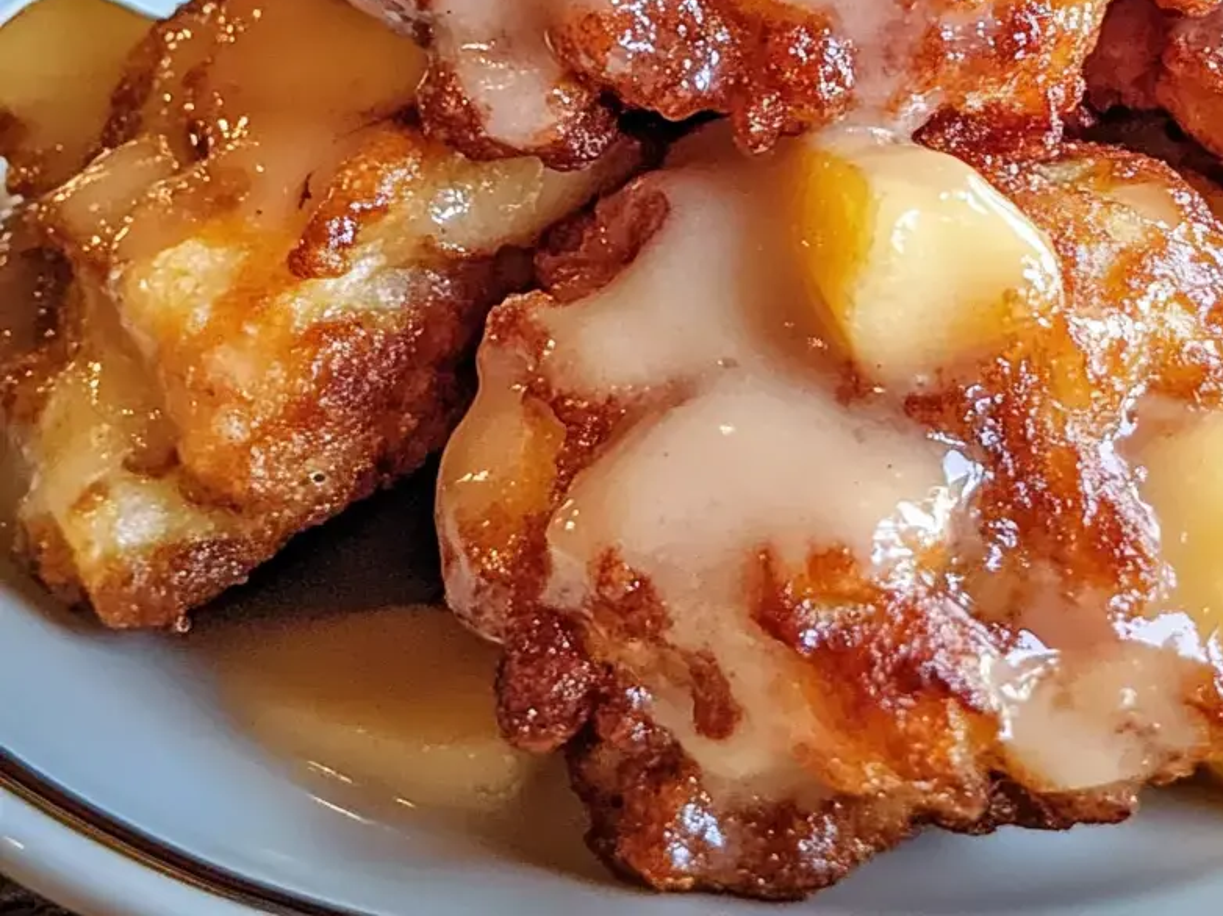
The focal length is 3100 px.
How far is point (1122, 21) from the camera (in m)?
0.304
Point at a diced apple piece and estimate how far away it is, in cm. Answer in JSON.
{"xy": [914, 252], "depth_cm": 26.9}
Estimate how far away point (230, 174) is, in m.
0.303
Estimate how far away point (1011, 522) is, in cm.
26.8
